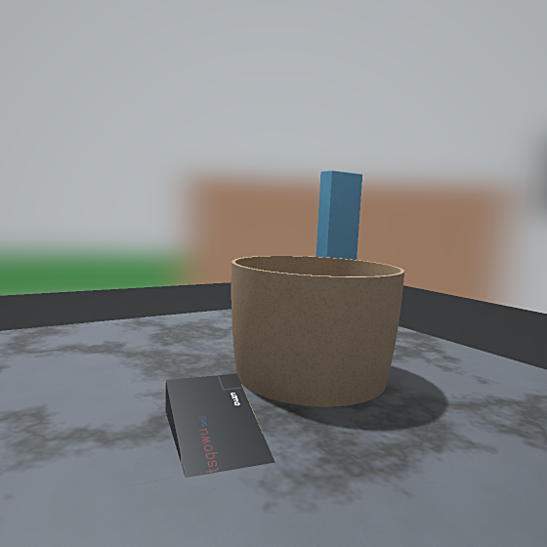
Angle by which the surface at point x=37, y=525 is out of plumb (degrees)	90
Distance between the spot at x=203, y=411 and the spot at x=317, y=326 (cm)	8
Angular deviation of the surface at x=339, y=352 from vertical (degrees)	5
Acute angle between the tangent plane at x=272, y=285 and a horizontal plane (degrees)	90
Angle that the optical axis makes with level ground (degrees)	8
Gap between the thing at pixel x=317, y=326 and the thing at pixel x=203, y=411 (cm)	2
